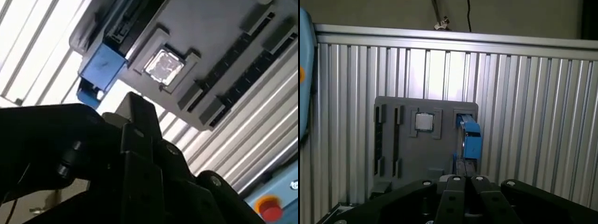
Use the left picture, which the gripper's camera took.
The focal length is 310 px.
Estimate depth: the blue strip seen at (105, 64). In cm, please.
approximately 19.9cm
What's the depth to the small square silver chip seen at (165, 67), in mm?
approximately 351mm
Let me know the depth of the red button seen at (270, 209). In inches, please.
approximately 16.9in
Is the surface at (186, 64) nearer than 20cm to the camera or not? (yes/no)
no
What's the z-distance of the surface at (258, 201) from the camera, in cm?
approximately 44.6cm
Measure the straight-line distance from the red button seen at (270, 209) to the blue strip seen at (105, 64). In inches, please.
approximately 13.4in
